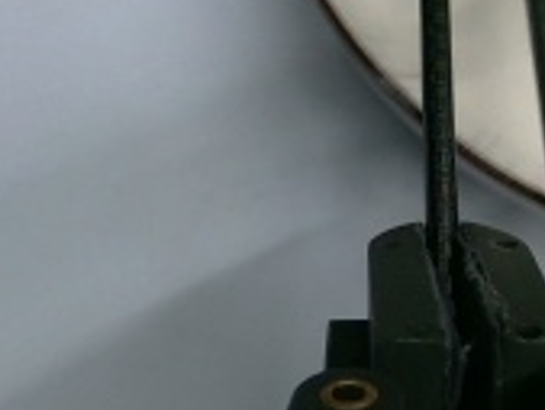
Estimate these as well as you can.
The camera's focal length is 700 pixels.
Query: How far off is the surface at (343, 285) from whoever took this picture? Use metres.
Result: The surface at (343, 285) sits 0.143 metres from the camera.
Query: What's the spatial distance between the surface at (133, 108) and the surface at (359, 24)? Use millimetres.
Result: Going straight from the surface at (133, 108) to the surface at (359, 24) covers 52 millimetres.
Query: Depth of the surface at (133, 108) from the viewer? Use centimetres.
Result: From the viewpoint of this photo, the surface at (133, 108) is 16.1 centimetres away.
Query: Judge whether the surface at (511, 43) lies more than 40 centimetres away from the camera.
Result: no
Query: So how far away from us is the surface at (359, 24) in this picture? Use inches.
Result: Looking through the camera, the surface at (359, 24) is about 5.9 inches away.
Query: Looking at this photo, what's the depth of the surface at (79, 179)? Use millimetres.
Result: The surface at (79, 179) lies at roughly 154 millimetres from the camera.
